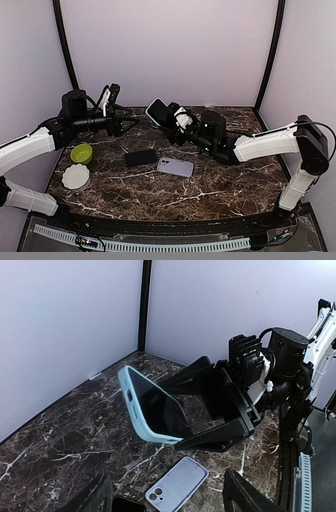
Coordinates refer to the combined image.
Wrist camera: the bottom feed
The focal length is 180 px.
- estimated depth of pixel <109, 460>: 39.8 centimetres.
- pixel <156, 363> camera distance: 80.5 centimetres.
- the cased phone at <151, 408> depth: 16.0 centimetres.
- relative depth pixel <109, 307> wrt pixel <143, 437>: 52.1 centimetres.
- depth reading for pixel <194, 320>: 76.9 centimetres.
